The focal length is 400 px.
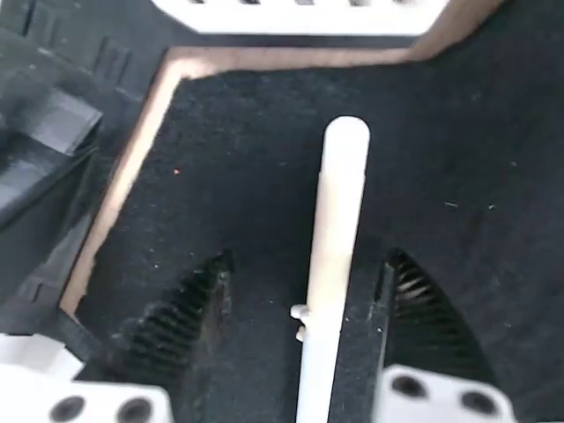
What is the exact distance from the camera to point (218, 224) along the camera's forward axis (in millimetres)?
133

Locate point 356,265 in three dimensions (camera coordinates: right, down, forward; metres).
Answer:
(0.028, 0.020, 0.139)

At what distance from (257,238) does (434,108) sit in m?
0.068

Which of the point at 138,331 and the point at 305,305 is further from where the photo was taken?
the point at 305,305

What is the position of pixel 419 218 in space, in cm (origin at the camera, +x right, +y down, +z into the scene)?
(4.6, 0.4, 13.0)

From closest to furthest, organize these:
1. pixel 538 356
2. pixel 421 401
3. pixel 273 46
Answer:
pixel 421 401 → pixel 273 46 → pixel 538 356

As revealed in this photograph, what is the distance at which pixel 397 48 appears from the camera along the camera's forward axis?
0.354ft

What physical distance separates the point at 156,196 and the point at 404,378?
0.294 ft

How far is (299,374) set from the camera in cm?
16.2

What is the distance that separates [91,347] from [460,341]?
0.133 meters

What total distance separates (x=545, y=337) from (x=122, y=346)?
15.0cm

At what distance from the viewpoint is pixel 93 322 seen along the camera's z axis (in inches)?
5.98

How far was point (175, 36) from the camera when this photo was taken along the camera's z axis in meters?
0.107

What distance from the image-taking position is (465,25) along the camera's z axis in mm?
105

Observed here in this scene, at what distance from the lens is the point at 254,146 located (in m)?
0.122

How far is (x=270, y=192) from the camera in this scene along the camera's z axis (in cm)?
12.8

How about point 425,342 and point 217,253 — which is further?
point 217,253
